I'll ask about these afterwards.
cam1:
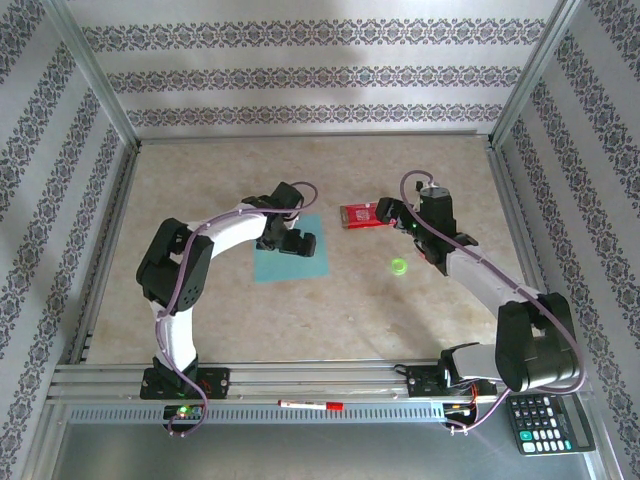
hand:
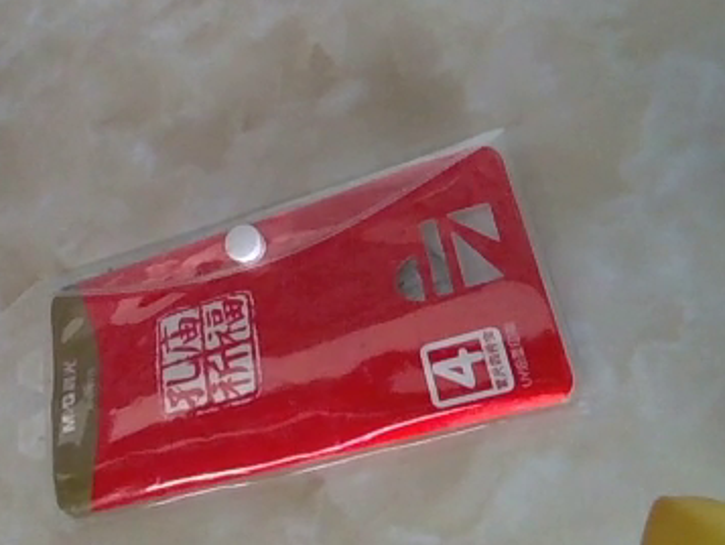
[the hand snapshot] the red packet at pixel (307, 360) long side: 163 mm.
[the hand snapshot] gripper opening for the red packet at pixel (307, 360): 80 mm.
